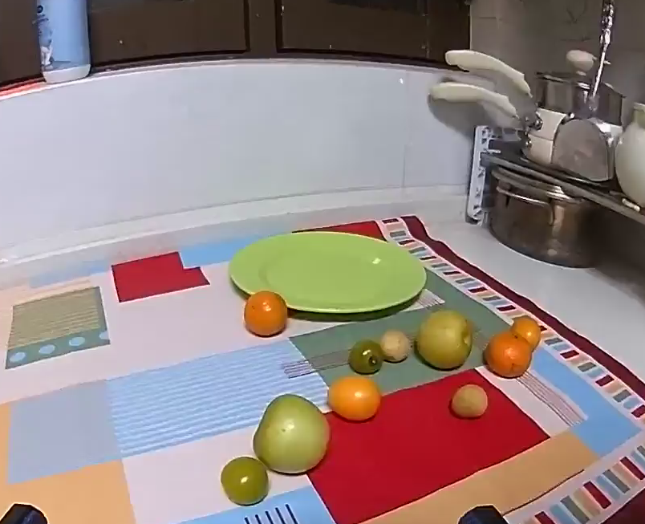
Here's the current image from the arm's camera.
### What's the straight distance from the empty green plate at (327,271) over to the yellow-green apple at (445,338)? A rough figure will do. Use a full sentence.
A string stretched from the empty green plate at (327,271) to the yellow-green apple at (445,338) would measure 217 millimetres.

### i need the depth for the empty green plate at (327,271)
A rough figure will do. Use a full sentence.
In this image, the depth of the empty green plate at (327,271) is roughly 585 millimetres.

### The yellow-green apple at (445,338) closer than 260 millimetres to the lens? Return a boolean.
false

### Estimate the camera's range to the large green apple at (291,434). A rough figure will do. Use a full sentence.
The large green apple at (291,434) lies at roughly 279 millimetres from the camera.

